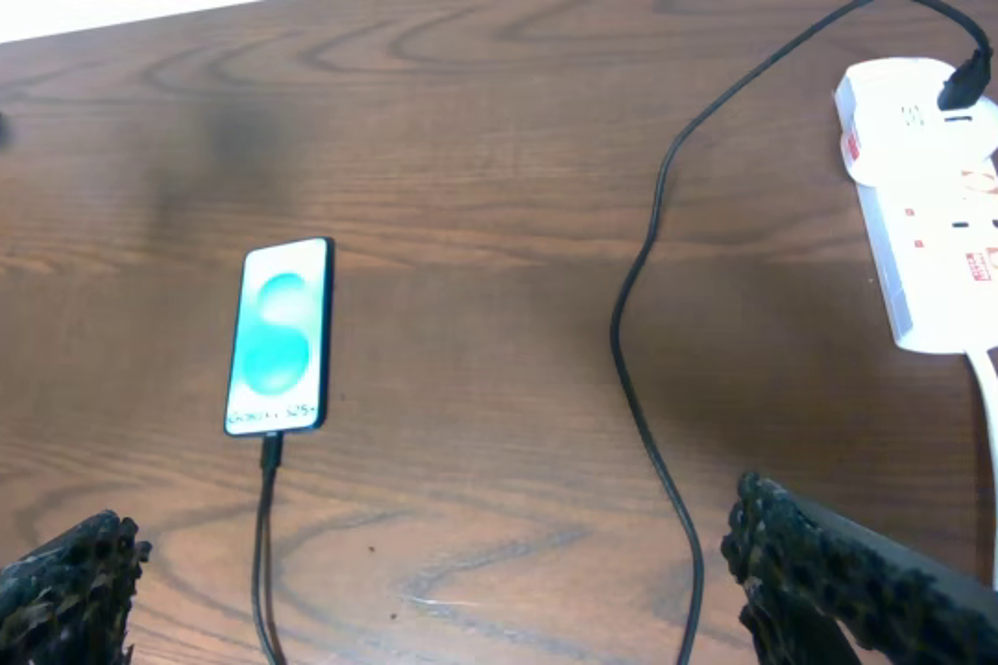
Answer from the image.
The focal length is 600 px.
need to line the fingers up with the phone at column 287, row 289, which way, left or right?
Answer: I'd say left.
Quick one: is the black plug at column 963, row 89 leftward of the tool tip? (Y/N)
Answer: N
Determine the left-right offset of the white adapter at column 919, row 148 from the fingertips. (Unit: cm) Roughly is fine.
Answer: Something like 29 centimetres right.
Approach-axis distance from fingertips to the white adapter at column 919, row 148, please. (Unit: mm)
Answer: Roughly 282 millimetres ahead of the tips.
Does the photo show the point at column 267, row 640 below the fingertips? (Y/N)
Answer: Y.
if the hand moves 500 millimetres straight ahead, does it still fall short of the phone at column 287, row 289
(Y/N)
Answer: N
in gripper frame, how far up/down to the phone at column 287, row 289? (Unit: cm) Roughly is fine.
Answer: You'd move 9 centimetres down.
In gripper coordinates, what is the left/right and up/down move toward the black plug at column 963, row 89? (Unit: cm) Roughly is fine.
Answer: Move 30 centimetres right and 6 centimetres up.
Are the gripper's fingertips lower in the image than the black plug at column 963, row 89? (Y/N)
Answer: Y.
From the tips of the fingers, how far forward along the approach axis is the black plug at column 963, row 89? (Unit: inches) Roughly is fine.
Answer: 11 inches ahead.
